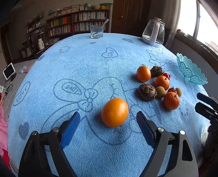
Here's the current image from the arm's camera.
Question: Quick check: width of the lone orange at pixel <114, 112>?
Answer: The estimated width of the lone orange at pixel <114, 112> is 1.4 inches.

